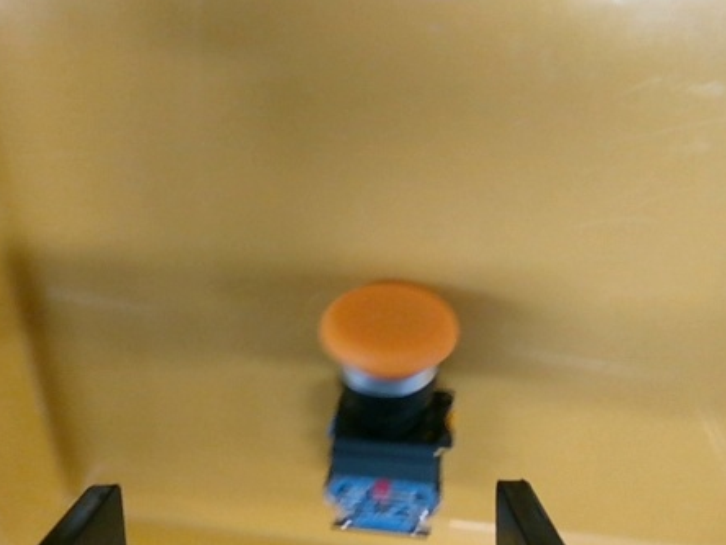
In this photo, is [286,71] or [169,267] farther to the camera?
[169,267]

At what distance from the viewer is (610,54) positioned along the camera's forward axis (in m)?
0.160

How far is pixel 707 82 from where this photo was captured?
160 millimetres

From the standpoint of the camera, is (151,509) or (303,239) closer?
(303,239)

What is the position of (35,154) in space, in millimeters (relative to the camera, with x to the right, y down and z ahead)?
(-102, -37, 194)

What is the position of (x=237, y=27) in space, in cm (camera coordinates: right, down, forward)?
(-3.4, -6.6, 16.9)

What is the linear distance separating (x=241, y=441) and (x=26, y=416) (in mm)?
81

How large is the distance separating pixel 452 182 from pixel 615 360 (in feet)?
0.258

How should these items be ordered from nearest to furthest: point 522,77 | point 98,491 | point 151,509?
point 98,491
point 522,77
point 151,509

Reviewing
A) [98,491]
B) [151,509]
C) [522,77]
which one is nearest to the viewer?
[98,491]

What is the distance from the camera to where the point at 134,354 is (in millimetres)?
225

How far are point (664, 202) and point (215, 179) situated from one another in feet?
0.424

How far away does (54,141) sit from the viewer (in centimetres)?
19.1

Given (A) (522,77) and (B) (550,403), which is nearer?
(A) (522,77)

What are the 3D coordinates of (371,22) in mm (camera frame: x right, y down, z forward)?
(2, -65, 164)

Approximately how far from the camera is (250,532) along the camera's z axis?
0.258 meters

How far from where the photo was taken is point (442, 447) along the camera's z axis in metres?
0.191

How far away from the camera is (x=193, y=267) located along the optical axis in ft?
0.675

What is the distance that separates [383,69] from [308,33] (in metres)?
0.022

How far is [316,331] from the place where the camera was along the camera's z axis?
212 mm

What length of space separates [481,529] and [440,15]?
18.4 centimetres

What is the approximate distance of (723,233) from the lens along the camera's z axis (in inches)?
6.98
